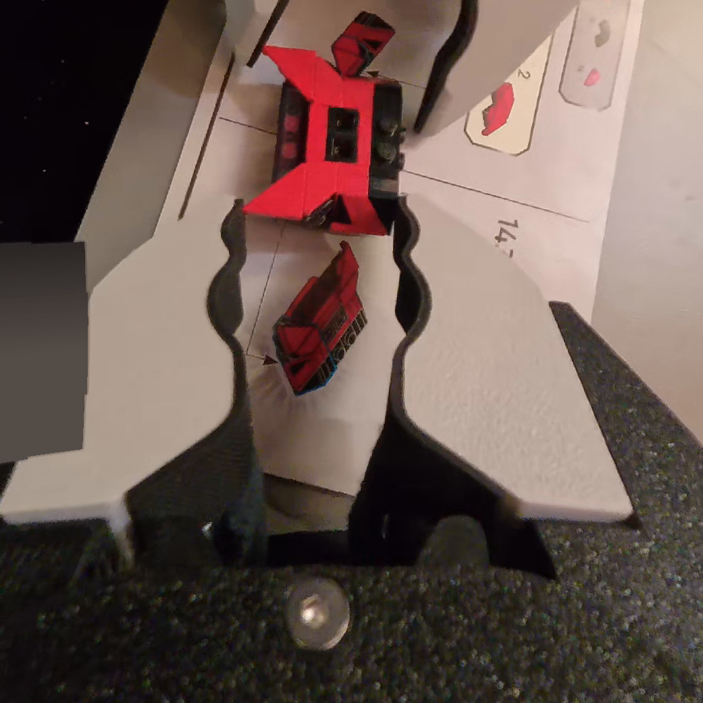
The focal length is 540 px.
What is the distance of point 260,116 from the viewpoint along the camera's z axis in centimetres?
14.9

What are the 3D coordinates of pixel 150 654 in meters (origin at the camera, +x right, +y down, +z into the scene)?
(-0.018, 0.025, 0.053)

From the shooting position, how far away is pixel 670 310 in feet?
0.54

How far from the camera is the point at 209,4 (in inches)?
5.72

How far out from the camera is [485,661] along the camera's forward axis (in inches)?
2.14

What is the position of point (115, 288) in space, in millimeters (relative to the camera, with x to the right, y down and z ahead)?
(-42, -12, 93)

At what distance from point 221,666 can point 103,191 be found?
0.428ft

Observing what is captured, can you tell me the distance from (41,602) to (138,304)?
45 mm

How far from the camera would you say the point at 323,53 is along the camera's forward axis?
0.15 metres

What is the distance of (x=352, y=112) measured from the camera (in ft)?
0.44

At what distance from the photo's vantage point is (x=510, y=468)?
0.07 meters

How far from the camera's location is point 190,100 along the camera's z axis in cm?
14.6

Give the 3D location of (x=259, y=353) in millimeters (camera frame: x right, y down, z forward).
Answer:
(-26, -1, 151)

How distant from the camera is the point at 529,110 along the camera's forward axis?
0.16 metres
